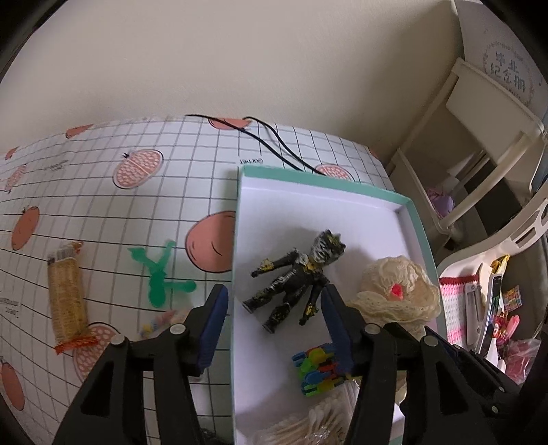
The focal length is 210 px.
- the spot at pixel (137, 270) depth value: 16 cm.
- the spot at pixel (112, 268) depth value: 15 cm.
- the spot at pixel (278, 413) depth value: 12 cm.
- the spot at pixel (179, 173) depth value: 22 cm.
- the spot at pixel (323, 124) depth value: 35 cm.
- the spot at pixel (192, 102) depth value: 29 cm.
